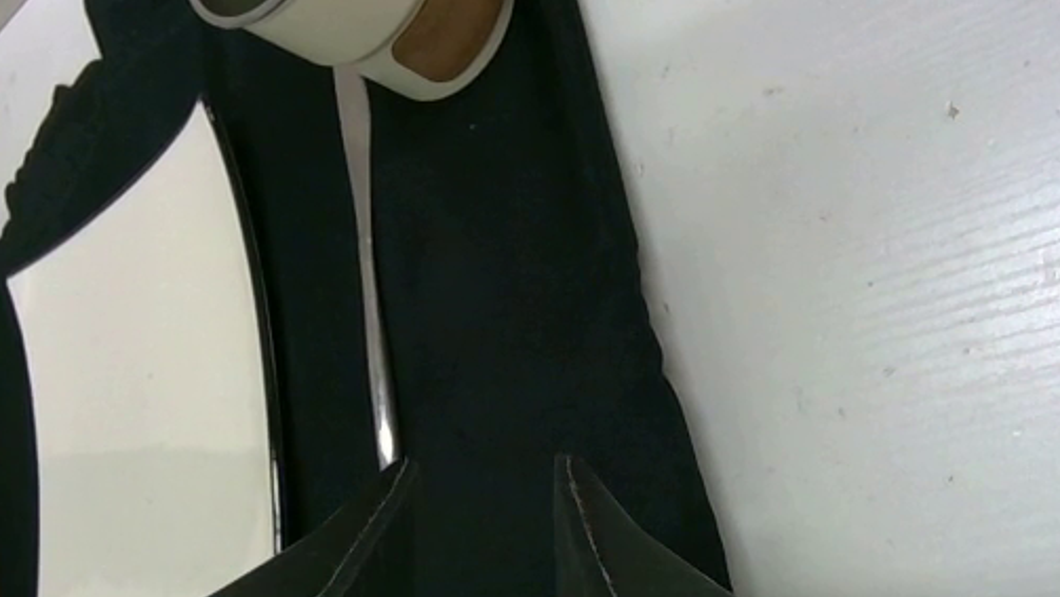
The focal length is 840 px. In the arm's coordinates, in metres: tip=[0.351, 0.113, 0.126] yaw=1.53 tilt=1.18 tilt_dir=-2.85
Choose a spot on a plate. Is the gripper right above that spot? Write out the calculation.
Plate: pixel (154, 384)
Going straight down, the gripper lands at: (703, 490)
Error right in the picture ≈ -0.251 m
Error up in the picture ≈ 0.054 m
Picture right, in the arm's axes = (cos(yaw), sin(yaw)) = (cos(1.53), sin(1.53)) = (0.041, 0.999)
Picture up, in the arm's axes = (-sin(yaw), cos(yaw)) = (-0.999, 0.041)
Move = error right × picture right + error up × picture up = -0.251 × (0.041, 0.999) + 0.054 × (-0.999, 0.041) = (-0.064, -0.249) m
New position = tip + move = (0.351, 0.113) + (-0.064, -0.249) = (0.287, -0.136) m
Length of the move = √((-0.064)² + (-0.249)²) = 0.257 m
Lined up (within 0.02 m)? 0.257 ≥ 0.02, so no
